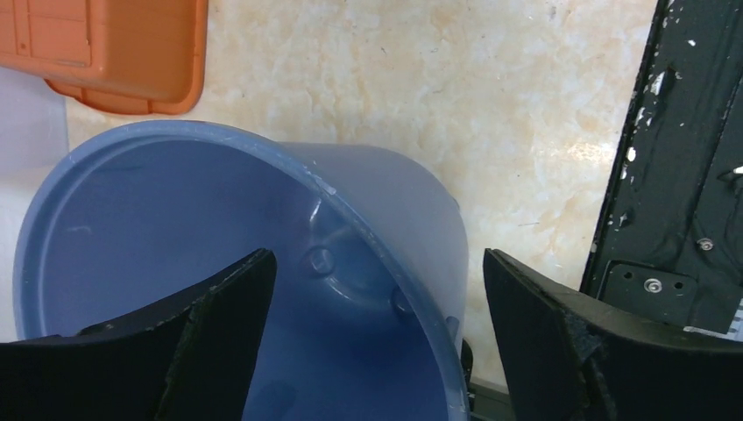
To center on the orange bin located at (115, 52), the arm must translate left.
The orange bin located at (115, 52) lies ahead of the gripper tips, along the gripper axis, by 28.3 cm.
